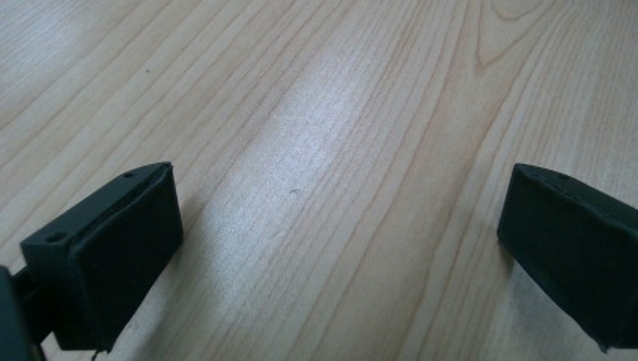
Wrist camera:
Q1. Is pixel (525, 330) nearer the camera than pixel (35, 112), or is it the reverse?
(1) pixel (35, 112)
(2) pixel (525, 330)
A1. 2

Q2. Please estimate how far pixel (133, 97) lies from pixel (516, 256).
(1) 0.221 m
(2) 0.130 m
A2. 2

Q3. I need to know: is pixel (516, 256) nearer the camera than pixel (133, 97) is?
(1) Yes
(2) No
A3. 1

Q4. Determine whether pixel (328, 24) or pixel (370, 227) is closer to the camera.
(1) pixel (370, 227)
(2) pixel (328, 24)
A4. 1

Q5. Determine the distance from pixel (525, 330) to pixel (35, 112).
(1) 0.235 m
(2) 0.167 m
A5. 2

Q6. Let me know the depth of pixel (303, 178).
(1) 0.068 m
(2) 0.157 m
(3) 0.103 m
A6. 3

